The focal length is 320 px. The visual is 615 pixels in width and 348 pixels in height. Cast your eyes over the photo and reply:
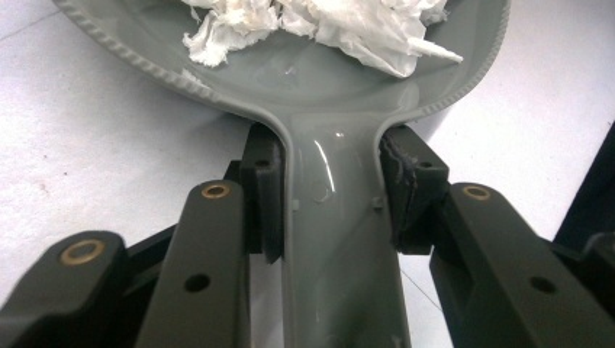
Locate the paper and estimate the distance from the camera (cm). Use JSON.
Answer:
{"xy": [327, 25], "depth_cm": 11.3}

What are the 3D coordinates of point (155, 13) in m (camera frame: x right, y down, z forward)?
(-0.049, -0.052, 0.101)

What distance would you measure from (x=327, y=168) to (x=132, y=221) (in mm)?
61

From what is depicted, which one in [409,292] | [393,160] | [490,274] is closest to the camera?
[490,274]

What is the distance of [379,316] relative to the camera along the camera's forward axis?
2.87 inches

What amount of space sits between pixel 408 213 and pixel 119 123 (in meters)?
0.091

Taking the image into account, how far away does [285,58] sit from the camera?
0.114 m

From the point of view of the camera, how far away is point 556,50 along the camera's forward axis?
0.174 m

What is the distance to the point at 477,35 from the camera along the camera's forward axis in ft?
0.403

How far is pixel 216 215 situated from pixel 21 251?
0.207 ft

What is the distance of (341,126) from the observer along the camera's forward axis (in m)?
0.097

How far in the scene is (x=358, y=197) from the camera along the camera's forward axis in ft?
0.285

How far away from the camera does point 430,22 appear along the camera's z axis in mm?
131

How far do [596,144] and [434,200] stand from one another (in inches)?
6.04

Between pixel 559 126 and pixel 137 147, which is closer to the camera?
pixel 137 147

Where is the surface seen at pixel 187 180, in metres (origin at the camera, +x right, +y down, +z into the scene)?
(-0.039, 0.002, 0.102)

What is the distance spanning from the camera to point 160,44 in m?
0.100
